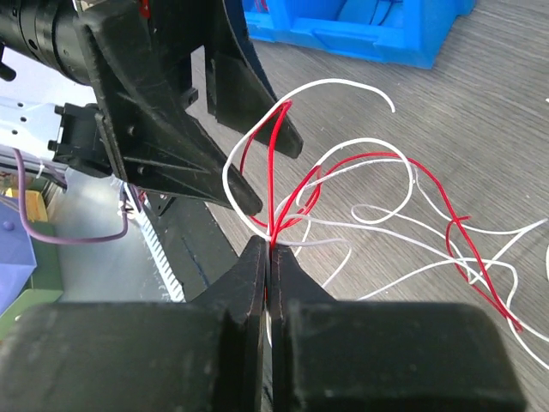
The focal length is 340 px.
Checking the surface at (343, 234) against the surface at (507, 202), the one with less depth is the surface at (507, 202).
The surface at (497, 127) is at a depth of 25.5 centimeters.
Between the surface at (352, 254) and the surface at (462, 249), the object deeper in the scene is the surface at (352, 254).
